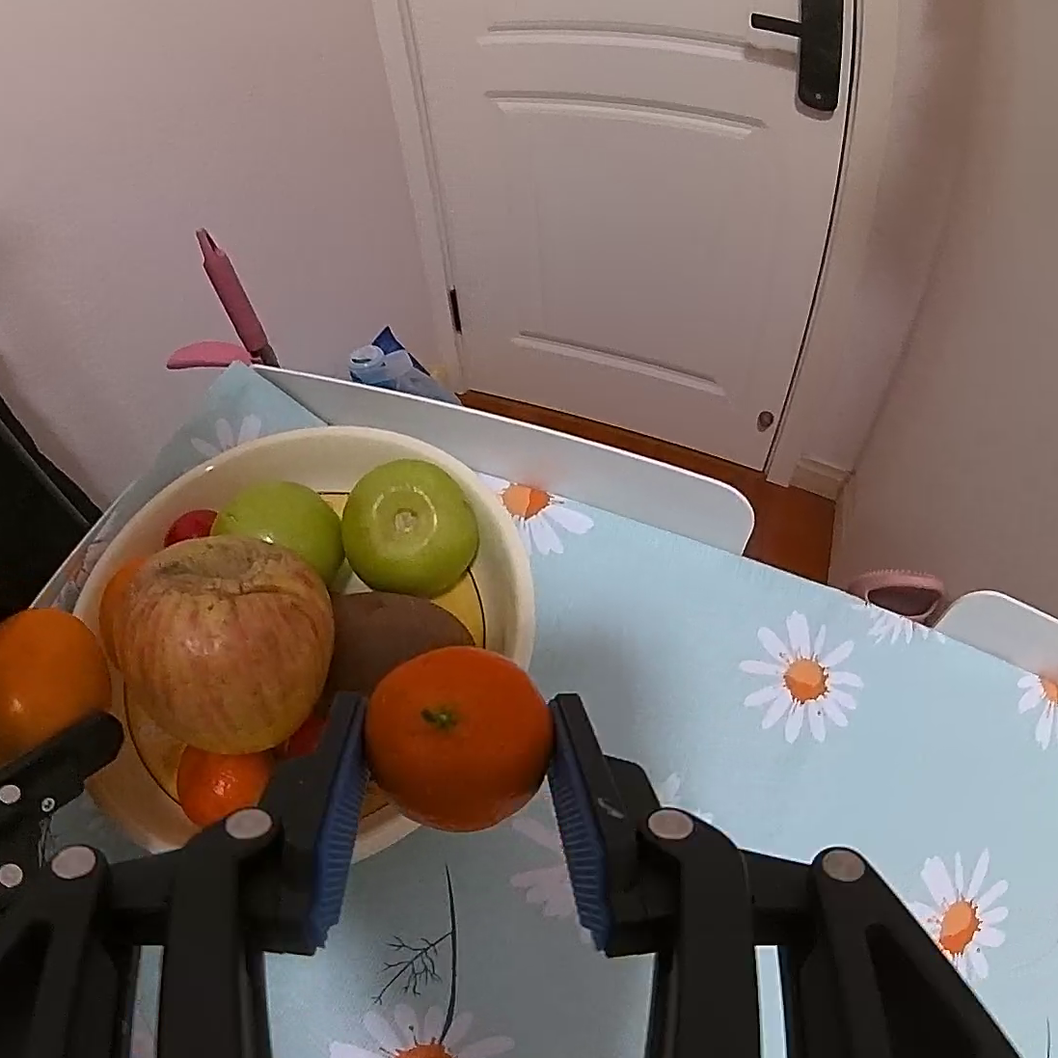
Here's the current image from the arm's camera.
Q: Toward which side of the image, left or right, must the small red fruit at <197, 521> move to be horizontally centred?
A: Right
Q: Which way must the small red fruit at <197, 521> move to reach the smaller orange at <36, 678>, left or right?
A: Left
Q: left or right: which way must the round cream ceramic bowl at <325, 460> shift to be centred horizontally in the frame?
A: Right
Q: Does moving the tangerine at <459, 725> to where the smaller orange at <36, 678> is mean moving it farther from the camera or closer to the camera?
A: Farther
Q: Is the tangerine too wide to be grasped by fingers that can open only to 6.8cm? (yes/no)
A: No
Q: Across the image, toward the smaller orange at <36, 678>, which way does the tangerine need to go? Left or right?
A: Left
